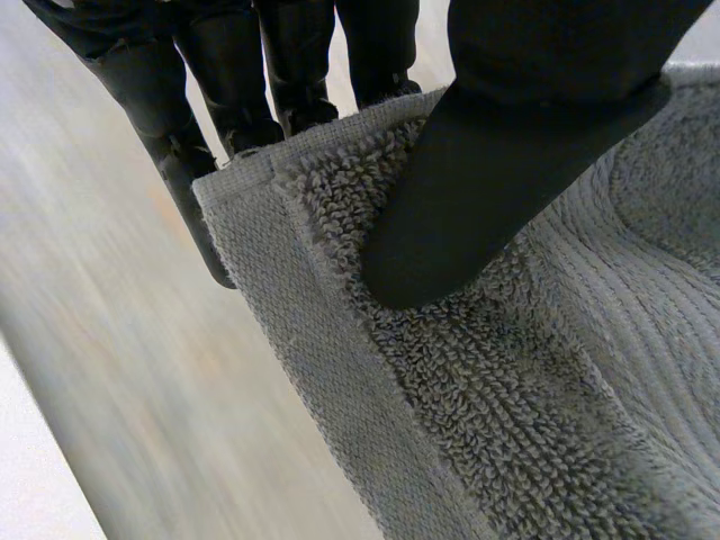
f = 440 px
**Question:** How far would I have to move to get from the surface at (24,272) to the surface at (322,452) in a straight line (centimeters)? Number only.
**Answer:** 40.1

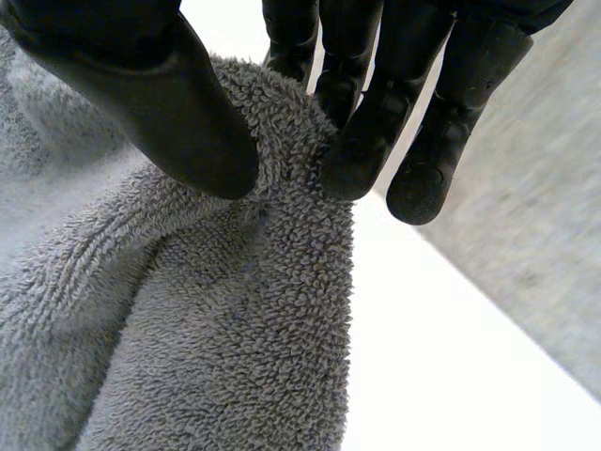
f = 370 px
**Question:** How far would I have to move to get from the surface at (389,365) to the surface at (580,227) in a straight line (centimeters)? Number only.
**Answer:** 35.9

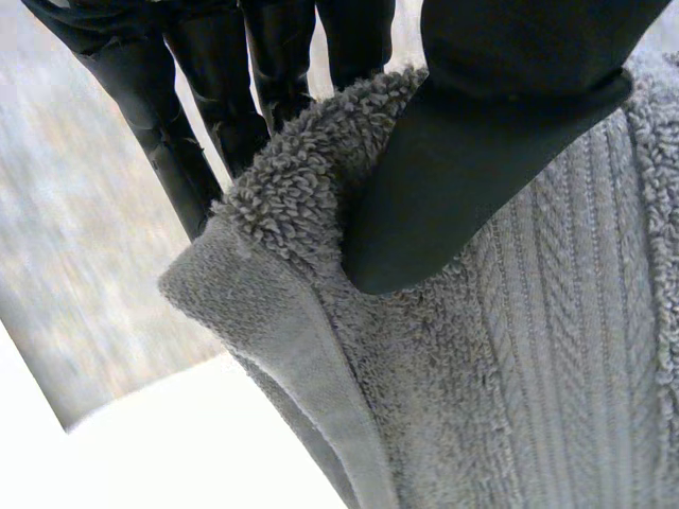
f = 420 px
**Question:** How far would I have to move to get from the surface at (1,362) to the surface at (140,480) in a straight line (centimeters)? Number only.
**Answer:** 27.3

